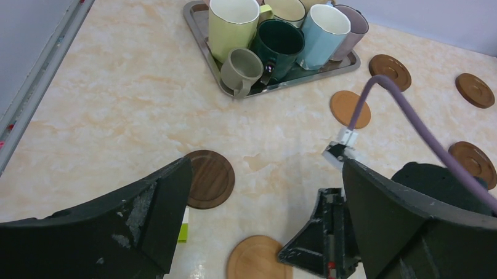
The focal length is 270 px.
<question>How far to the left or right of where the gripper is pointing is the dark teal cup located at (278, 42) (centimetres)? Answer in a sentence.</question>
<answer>The TCP must translate sideways to align with the dark teal cup located at (278, 42), by 2.3 cm right.</answer>
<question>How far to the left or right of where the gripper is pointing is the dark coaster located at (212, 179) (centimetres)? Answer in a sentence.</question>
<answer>The TCP must translate sideways to align with the dark coaster located at (212, 179), by 7.8 cm left.</answer>
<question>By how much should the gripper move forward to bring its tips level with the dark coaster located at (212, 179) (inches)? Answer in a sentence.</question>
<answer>The fingertips would draw level with the dark coaster located at (212, 179) after a forward move of 4.6 in.</answer>
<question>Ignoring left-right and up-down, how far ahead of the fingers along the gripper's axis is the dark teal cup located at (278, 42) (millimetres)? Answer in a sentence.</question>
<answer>The remaining forward travel before the fingers are even with the dark teal cup located at (278, 42) is 373 mm.</answer>
